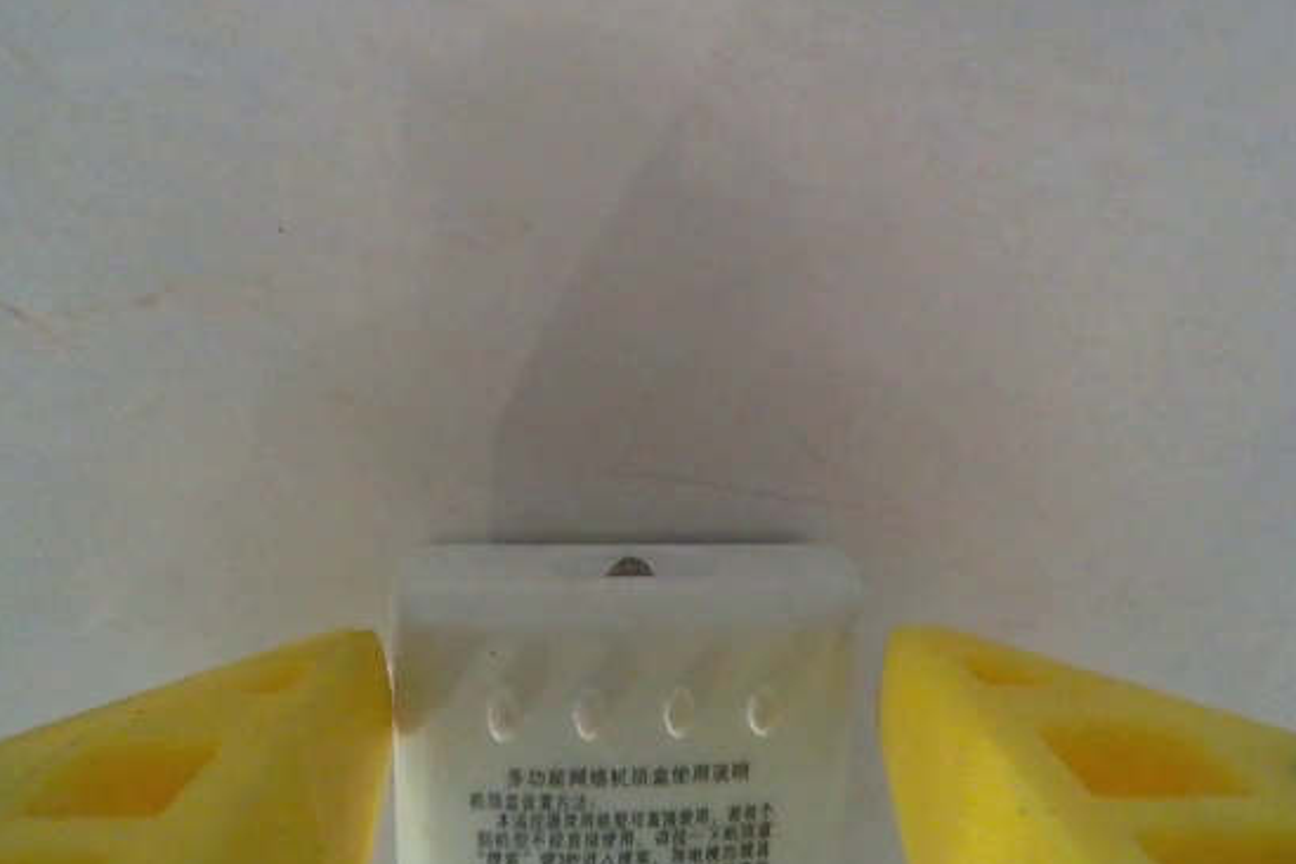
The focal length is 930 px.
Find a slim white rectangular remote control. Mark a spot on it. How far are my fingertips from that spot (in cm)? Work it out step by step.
Where the fingertips would meet: at (635, 674), depth: about 9.4 cm
Slim white rectangular remote control: at (622, 718), depth: about 9.3 cm
Ahead = object depth - fingertip depth = 9.3 - 9.4 = -0.1 cm
Right of the fingertips: about -0.1 cm
Down from the fingertips: about 0.4 cm
Total distance = sqrt(ahead^2 + right^2 + down^2) = sqrt((-0.1)^2 + (-0.1)^2 + 0.4^2) = 0.4 cm
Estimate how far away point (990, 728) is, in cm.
6.9
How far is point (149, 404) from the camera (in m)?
0.099
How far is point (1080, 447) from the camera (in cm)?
10.9
